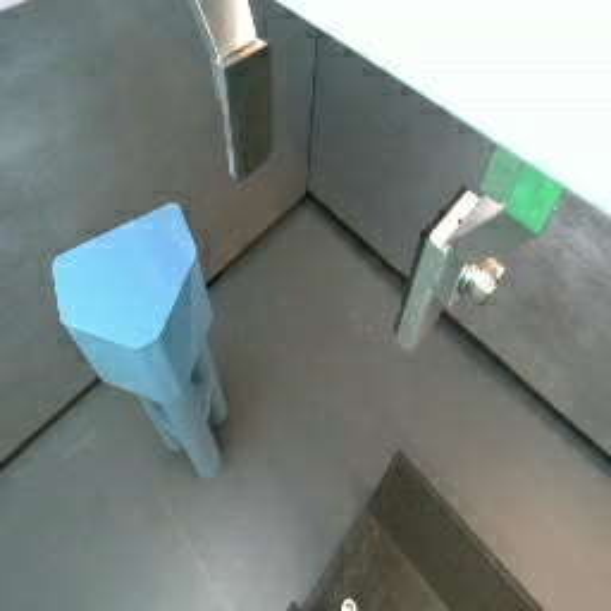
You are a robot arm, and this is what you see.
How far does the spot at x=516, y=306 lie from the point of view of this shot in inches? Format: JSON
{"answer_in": 11.9}
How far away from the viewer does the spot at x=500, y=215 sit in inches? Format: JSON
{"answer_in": 3.7}
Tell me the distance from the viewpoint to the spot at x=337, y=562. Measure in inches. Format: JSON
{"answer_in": 9.7}
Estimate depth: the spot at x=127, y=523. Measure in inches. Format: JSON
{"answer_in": 10.4}
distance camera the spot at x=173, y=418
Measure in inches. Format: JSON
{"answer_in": 8.6}
